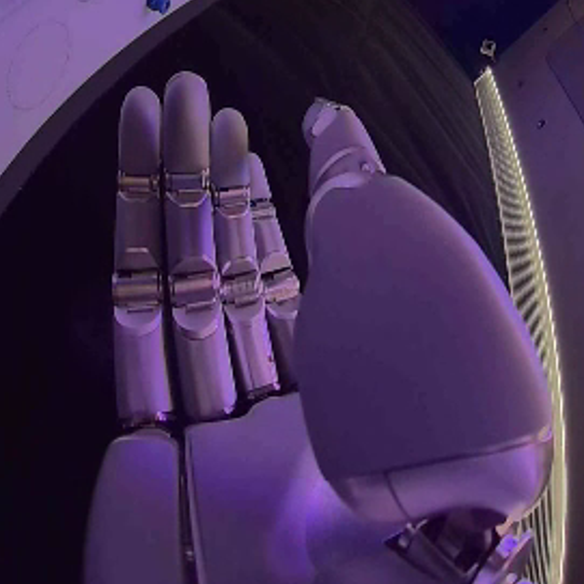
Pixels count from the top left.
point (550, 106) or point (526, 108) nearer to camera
Point (550, 106).

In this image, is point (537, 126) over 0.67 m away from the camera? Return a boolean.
True

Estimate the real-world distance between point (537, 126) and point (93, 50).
2.74 m.

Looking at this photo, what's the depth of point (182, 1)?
0.28 m.

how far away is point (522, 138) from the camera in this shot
1.76 m.

